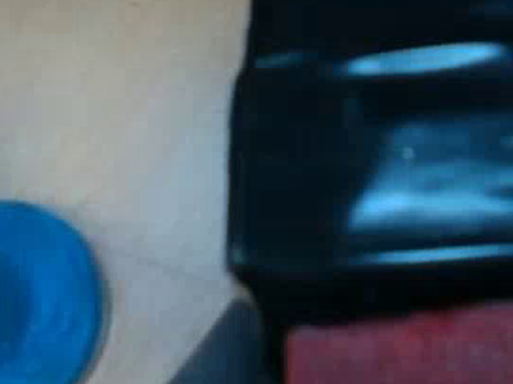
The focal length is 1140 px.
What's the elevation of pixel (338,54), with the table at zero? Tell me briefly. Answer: Its height is 17.6 cm.
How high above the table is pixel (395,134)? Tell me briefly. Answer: It's 17.5 cm up.
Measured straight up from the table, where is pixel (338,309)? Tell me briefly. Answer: It's 17.2 cm up.
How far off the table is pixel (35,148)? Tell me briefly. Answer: Its height is 0.0 cm.
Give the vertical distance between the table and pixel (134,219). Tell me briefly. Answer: It's 0.0 cm up.
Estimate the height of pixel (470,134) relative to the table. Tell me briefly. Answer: Its height is 17.5 cm.
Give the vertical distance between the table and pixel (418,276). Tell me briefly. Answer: Its height is 17.4 cm.
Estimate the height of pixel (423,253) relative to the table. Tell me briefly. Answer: Its height is 17.5 cm.
